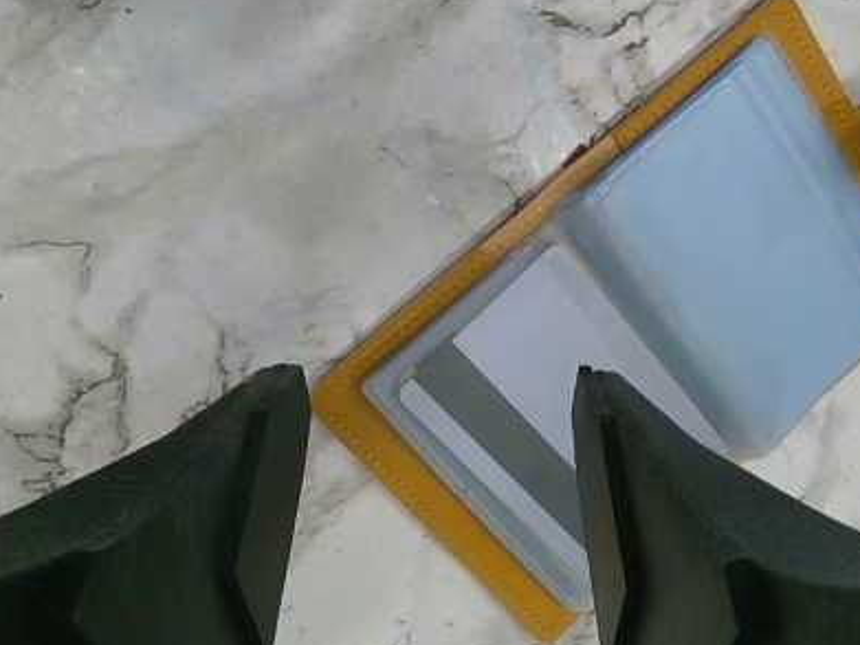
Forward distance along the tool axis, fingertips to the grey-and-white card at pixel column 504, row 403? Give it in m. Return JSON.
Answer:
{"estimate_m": 0.033}
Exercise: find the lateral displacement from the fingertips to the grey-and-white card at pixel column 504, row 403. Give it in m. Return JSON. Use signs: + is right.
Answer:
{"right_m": 0.013}
